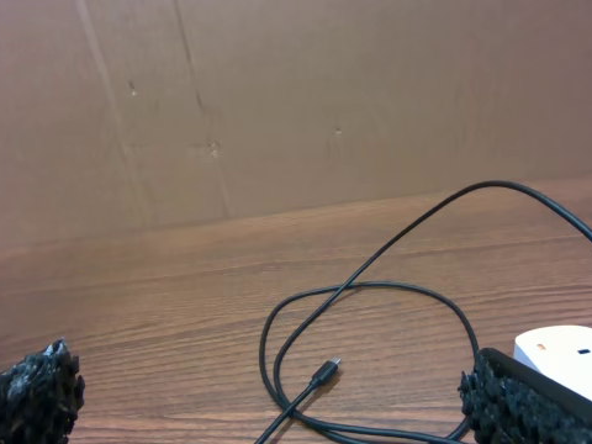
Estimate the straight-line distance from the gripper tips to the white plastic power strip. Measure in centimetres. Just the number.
27.7
